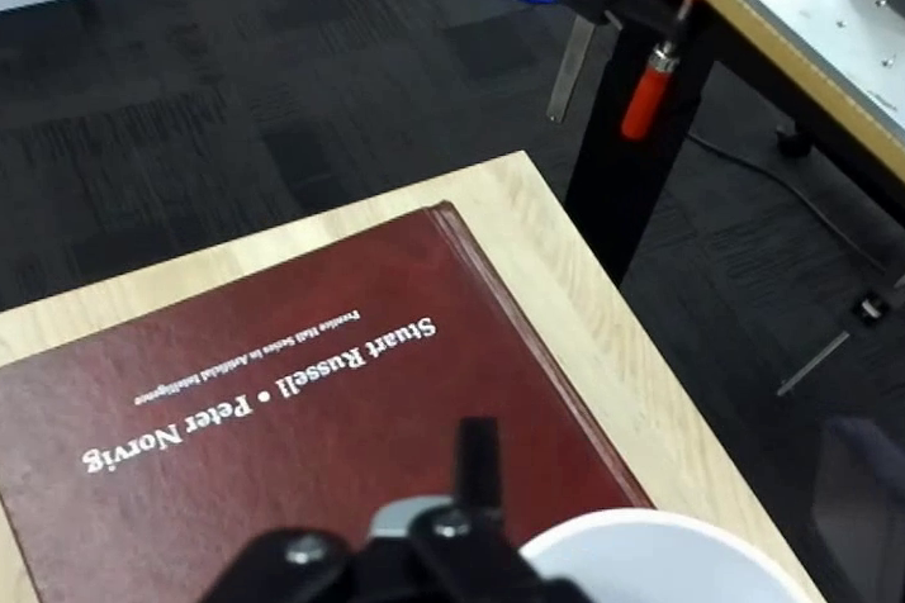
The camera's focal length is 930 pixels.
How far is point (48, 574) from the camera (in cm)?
29.6
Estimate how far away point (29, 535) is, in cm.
30.0
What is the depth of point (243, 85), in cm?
158.2
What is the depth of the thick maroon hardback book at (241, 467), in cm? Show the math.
Actual span ≈ 19.3 cm
Edge pixels: (23, 554), (545, 348)
Apparent span = sqrt((545 - 23)^2 + (554 - 348)^2) = 561 px
Depth = focal length * actual span / apparent span = 930 * 19.3 / 561 = 32.0 cm
